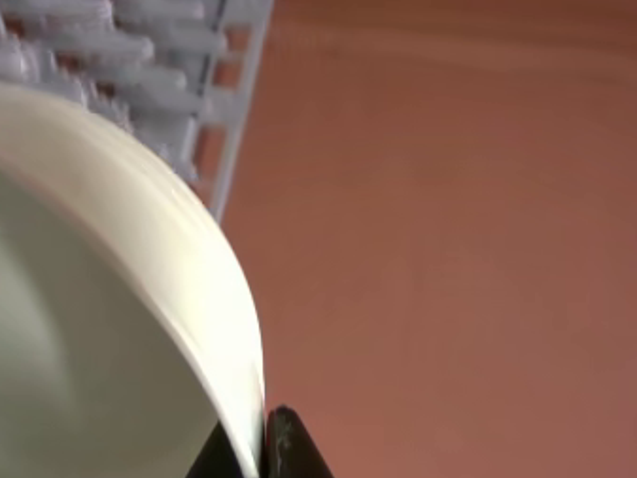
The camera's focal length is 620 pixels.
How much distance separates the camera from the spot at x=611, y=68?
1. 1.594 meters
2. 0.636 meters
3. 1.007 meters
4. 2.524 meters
2
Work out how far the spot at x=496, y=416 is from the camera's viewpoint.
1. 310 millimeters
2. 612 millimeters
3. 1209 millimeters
2
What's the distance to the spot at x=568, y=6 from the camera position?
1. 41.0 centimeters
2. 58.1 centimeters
2
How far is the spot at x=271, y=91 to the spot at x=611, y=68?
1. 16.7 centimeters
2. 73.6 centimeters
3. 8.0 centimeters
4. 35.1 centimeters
4
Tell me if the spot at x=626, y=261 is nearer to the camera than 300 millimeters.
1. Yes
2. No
2
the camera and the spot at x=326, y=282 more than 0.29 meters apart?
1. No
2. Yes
2
